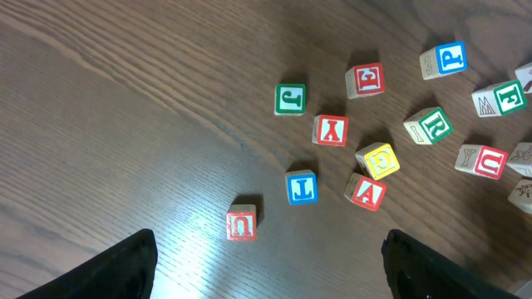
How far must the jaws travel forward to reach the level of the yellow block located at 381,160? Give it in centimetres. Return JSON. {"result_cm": 17.7}
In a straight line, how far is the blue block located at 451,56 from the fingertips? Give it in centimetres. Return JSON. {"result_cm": 29.1}
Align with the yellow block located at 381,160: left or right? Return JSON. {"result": "right"}
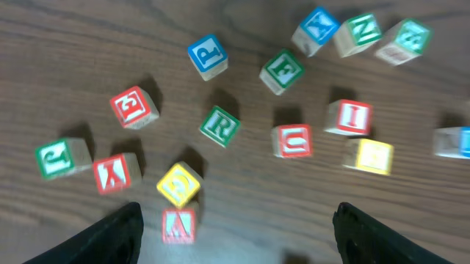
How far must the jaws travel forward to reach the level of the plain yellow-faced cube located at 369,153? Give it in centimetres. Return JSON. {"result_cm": 12.6}
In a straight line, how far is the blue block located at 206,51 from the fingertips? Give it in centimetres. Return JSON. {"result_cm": 17.5}
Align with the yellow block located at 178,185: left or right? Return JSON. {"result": "left"}
